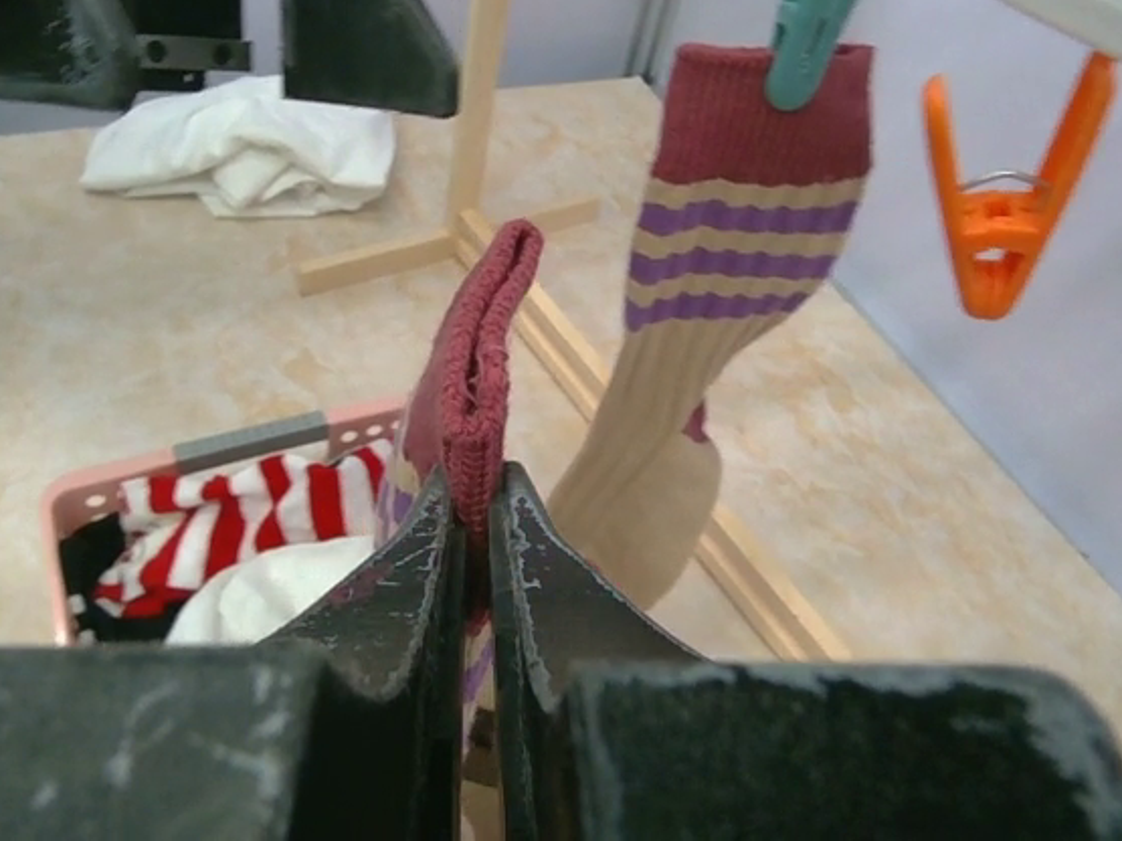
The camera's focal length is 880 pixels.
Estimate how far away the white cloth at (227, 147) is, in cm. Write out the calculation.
Real size ≈ 24.3 cm
Opposite edges: (91, 147), (393, 147)
Apparent size = 393 - 91 = 302 px
Distance = focal length × real size / apparent size = 880 × 24.3 / 302 = 70.8 cm
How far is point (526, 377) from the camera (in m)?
0.636
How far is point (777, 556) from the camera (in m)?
0.562
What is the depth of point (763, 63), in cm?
26.6
